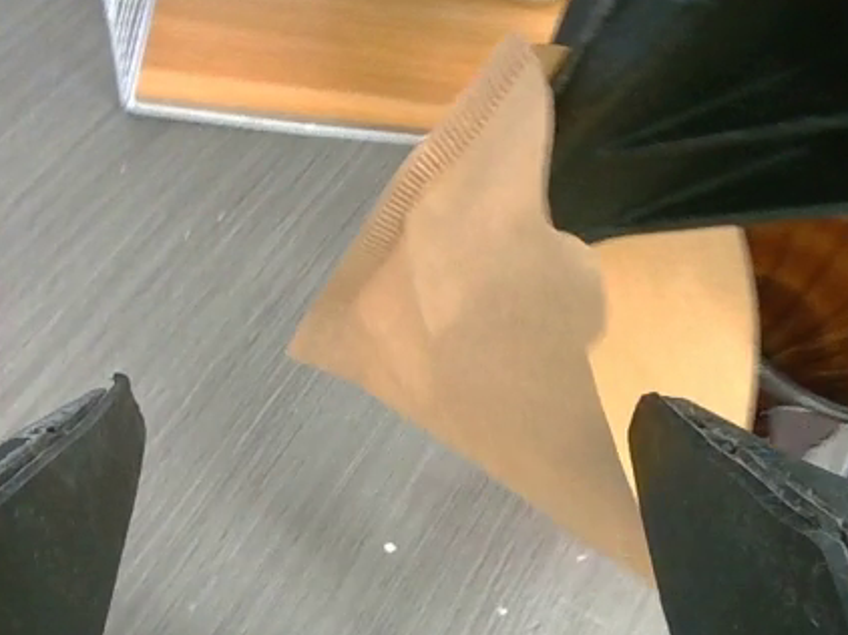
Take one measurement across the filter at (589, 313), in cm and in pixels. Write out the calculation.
True size ~ 9.7 cm
Opposite edges: (390, 184), (750, 417)
Apparent size = sqrt((750 - 390)**2 + (417 - 184)**2) = 429 px
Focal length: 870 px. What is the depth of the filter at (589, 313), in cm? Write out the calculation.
Distance from the camera = focal length * true size / apparent size = 870 * 9.7 / 429 = 19.7 cm
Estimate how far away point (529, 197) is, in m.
0.164
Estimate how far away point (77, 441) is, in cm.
11.9
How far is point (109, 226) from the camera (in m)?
0.483
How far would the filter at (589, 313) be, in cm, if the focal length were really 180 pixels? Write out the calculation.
Distance from the camera = focal length * true size / apparent size = 180 * 9.7 / 429 = 4.1 cm
